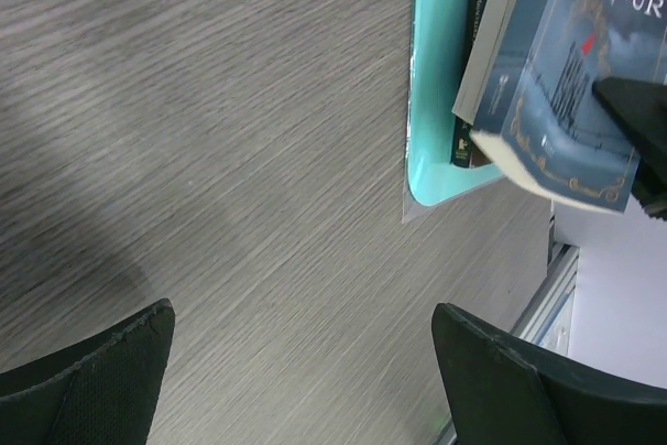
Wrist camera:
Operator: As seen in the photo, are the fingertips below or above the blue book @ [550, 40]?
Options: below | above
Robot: below
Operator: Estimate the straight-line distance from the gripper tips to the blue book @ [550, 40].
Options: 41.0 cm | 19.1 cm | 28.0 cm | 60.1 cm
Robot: 19.1 cm
